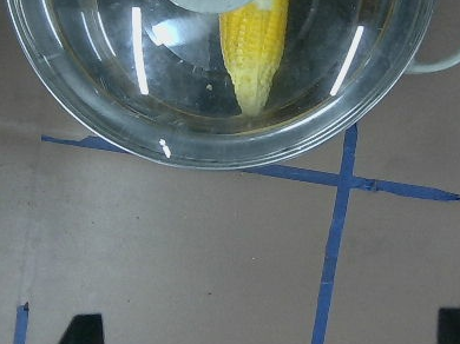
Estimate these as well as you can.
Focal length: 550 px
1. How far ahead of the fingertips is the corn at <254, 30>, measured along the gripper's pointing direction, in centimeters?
20
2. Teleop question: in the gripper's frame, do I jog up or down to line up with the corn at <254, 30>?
up
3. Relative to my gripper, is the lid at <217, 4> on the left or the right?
left
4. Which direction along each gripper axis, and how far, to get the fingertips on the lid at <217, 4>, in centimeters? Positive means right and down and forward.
[-2, -10, 12]
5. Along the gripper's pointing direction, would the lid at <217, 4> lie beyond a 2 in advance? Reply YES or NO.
YES
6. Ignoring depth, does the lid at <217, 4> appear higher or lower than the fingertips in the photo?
higher
